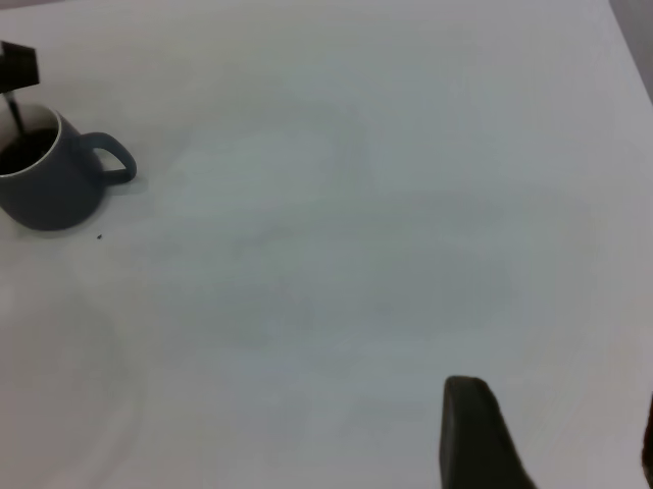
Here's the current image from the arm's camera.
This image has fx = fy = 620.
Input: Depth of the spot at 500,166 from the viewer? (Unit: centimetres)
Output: The spot at 500,166 sits about 56.4 centimetres away.
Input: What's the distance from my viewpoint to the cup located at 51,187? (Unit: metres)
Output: About 0.518 metres from the camera.
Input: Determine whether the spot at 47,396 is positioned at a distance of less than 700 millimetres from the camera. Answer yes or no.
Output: yes
